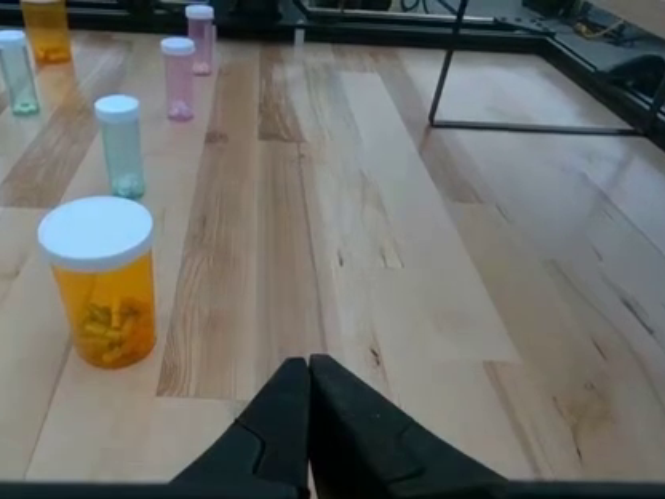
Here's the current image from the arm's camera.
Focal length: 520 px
Question: Which direction should the white cap at (95,234) be pushed, toward the camera or away from the camera, so it ends up the same distance from the lens as the small greenish bottle at (8,42)?
Answer: Away from the camera.

Question: Which of the small greenish bottle at (8,42) or the white cap at (95,234) could the wrist camera touch with a shorter straight move?
Answer: The white cap.

